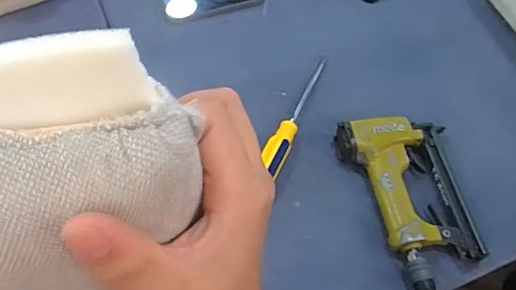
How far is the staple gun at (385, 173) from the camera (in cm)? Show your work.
Endpoints: (337, 124), (486, 255)
True size: about 23.7 cm
Apparent size = sqrt((486 - 337)^2 + (255 - 124)^2) = 198 px
Focal length: about 480 px
Depth = focal length * true size / apparent size = 480 * 23.7 / 198 = 57.5 cm
